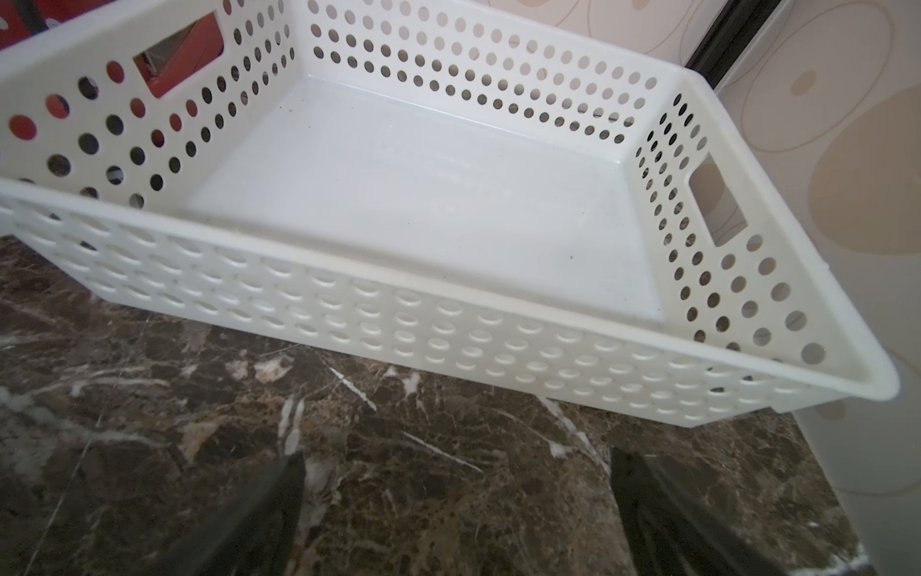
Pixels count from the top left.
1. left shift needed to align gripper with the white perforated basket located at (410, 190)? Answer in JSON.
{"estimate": true}
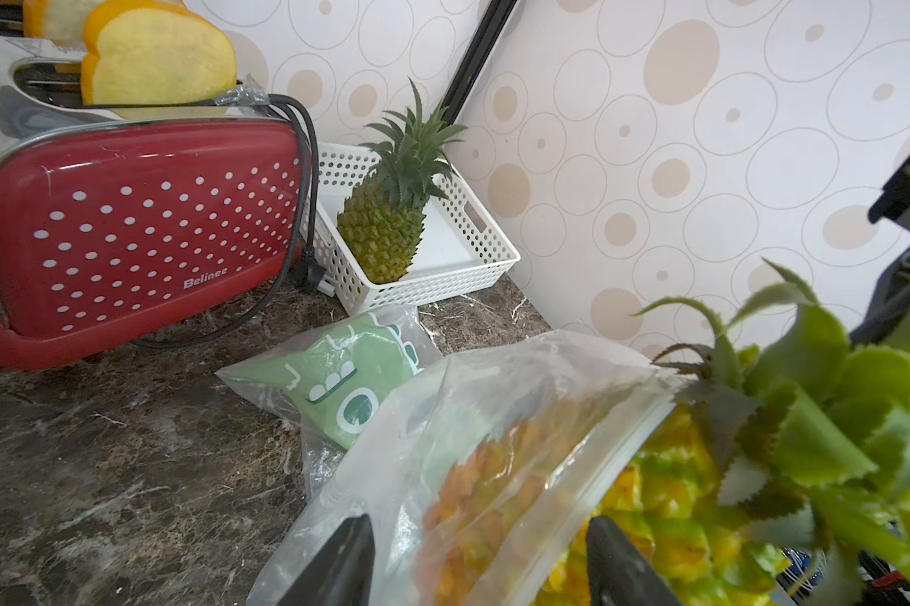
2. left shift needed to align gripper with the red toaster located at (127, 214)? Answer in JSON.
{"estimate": true}
